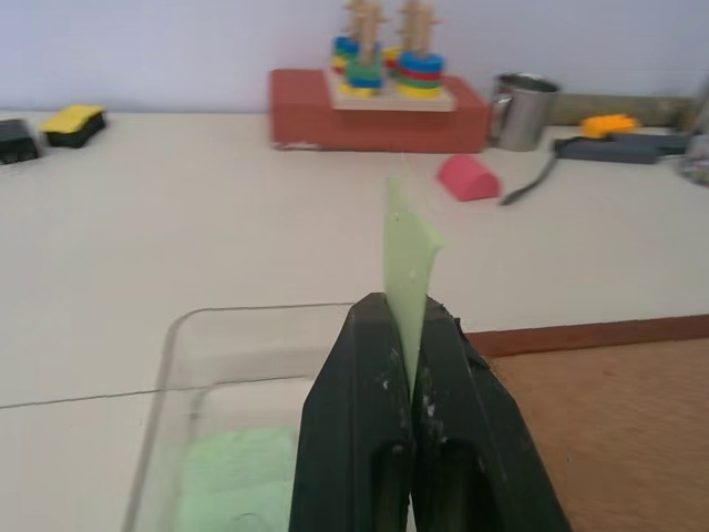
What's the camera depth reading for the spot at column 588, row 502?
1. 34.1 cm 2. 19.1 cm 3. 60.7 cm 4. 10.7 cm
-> 2
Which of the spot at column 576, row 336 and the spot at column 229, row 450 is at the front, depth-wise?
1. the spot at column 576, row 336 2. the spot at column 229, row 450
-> 2
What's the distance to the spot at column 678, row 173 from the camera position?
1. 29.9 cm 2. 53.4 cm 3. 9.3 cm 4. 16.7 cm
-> 2
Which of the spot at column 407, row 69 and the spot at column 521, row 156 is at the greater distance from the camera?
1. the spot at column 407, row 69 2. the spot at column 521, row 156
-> 2
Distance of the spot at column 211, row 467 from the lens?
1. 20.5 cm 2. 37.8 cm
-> 1
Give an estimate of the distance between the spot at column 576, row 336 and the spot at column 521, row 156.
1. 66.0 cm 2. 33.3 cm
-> 2
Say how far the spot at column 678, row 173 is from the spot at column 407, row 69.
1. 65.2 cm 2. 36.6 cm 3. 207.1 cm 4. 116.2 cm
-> 2
